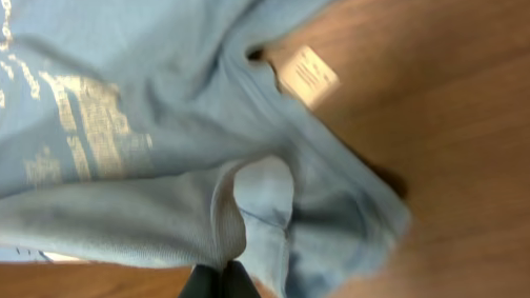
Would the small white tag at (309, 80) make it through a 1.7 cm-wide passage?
no

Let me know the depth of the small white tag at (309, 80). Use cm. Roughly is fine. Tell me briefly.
19 cm from the camera.

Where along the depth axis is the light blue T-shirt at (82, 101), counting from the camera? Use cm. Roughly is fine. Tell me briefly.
Around 25 cm.

